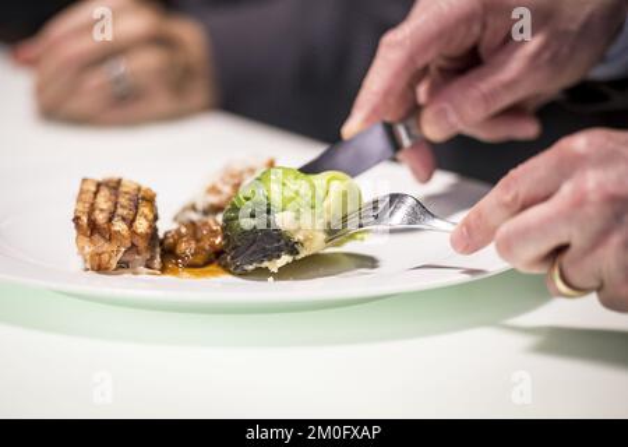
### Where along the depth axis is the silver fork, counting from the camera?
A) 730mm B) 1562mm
A) 730mm

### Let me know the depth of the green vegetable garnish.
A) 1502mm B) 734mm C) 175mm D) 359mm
B) 734mm

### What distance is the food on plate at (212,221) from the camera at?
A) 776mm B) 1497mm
A) 776mm

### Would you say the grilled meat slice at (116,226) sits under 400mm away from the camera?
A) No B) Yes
A) No

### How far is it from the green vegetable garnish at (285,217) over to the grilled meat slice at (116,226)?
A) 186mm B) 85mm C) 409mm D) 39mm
B) 85mm

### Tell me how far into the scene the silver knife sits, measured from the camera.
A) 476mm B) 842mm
B) 842mm

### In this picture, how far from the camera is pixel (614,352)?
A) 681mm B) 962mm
A) 681mm

